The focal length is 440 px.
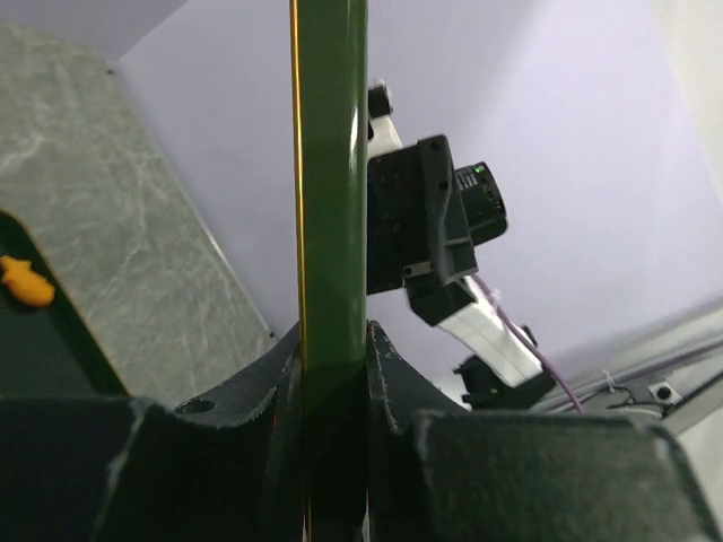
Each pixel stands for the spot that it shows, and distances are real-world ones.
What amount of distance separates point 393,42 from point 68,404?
0.879 metres

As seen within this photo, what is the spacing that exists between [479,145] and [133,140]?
632 millimetres

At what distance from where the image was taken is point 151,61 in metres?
0.864

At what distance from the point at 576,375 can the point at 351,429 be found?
3.229ft

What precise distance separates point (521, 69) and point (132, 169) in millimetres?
700

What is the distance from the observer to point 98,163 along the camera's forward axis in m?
0.680

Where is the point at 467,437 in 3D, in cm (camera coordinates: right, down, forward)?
(0.8, 1.2, 3.3)

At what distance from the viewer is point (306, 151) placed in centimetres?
10.0

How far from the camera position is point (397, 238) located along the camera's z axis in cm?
33.6

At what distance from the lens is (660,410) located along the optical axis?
79.6 cm

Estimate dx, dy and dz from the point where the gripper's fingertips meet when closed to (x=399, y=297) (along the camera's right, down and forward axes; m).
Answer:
(0.086, 0.030, 0.751)

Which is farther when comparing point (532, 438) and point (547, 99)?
point (547, 99)

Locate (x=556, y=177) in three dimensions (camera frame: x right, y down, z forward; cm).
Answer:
(36.5, -17.9, 81.8)

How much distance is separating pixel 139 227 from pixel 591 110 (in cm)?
79.7

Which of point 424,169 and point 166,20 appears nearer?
point 424,169

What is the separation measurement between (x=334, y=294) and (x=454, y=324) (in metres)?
0.394

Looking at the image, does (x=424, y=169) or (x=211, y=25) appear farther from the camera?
(x=211, y=25)

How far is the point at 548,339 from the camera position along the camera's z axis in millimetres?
897

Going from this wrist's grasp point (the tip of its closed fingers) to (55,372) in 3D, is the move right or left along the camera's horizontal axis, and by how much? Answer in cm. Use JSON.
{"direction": "left", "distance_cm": 31.8}

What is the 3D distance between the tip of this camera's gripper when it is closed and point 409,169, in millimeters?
203

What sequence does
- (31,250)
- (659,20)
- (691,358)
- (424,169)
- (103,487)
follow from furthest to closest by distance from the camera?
(691,358)
(659,20)
(31,250)
(424,169)
(103,487)

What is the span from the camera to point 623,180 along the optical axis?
802 mm

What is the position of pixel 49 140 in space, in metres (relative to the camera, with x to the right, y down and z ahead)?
(-0.435, -0.187, 0.612)

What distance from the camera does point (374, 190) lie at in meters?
0.333

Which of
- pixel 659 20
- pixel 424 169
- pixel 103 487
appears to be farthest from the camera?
pixel 659 20

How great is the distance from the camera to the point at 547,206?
2.732ft

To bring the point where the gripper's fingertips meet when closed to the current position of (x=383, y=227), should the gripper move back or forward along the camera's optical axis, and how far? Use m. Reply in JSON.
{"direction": "forward", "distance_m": 0.184}
